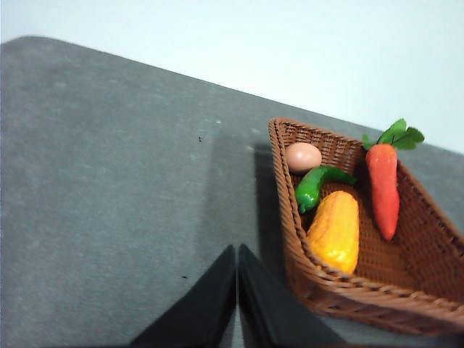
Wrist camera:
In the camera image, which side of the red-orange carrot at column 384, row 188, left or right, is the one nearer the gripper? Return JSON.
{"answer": "left"}

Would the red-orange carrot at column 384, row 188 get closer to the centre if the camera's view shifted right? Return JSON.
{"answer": "yes"}

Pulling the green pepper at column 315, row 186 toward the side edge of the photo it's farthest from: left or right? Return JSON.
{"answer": "left"}

